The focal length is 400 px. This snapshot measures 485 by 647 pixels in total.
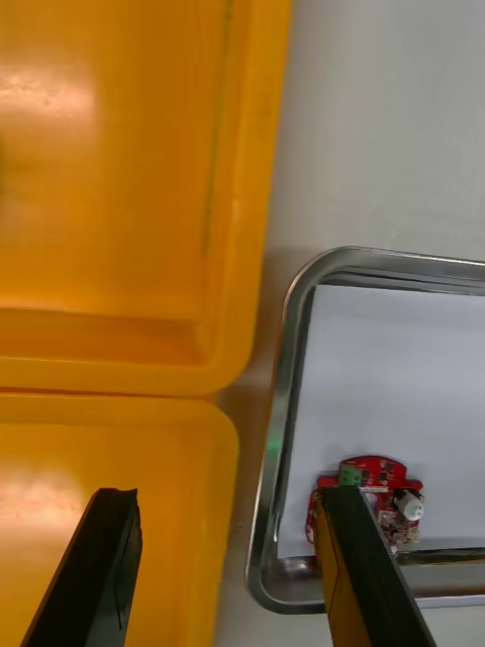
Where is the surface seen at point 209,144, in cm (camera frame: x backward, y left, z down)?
(-22.6, 1.3, -9.7)

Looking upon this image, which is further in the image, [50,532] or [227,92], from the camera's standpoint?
[50,532]

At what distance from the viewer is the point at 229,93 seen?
0.216 m

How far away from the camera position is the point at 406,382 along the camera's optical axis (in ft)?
0.921

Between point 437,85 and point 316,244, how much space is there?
0.391 feet

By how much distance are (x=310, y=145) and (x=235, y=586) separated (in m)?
0.320

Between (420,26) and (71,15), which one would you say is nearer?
(71,15)

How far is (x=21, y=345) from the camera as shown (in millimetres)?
187

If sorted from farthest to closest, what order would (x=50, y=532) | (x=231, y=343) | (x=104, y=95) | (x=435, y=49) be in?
(x=50, y=532) → (x=435, y=49) → (x=104, y=95) → (x=231, y=343)

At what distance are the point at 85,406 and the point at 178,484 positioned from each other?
122 mm

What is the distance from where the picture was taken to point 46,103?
21.0 centimetres

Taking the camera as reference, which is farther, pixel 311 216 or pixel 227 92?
pixel 311 216

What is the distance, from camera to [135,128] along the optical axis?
0.219 metres

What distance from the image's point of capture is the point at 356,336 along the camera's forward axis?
0.266 meters

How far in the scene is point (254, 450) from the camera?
0.276 metres

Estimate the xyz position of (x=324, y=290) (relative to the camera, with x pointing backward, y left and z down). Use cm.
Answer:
(-25.5, -5.9, -1.5)

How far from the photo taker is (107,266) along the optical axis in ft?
0.766

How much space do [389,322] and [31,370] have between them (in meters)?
0.217

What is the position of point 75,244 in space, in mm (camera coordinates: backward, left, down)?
(-228, 91, -40)

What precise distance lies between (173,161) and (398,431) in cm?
24.1

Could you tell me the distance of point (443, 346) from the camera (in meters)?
0.278

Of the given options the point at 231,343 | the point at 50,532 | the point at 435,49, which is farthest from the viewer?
the point at 50,532

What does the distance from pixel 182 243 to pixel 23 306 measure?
0.100 m
